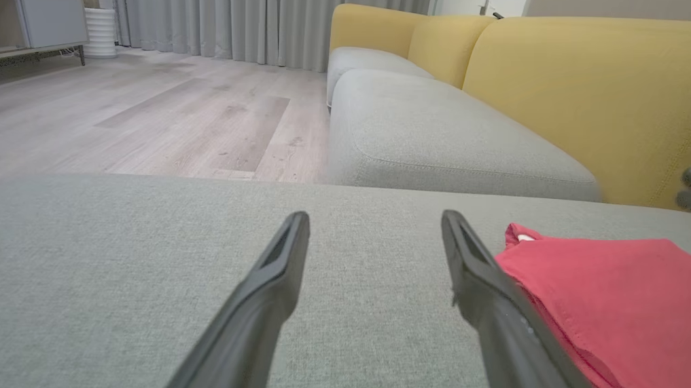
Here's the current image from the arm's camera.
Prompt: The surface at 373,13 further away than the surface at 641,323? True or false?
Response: true

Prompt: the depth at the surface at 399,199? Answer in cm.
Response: 37.8 centimetres

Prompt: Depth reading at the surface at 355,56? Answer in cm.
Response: 194.2 centimetres

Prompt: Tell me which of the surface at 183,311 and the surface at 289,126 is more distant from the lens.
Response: the surface at 289,126

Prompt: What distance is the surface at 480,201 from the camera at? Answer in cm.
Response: 39.9 centimetres

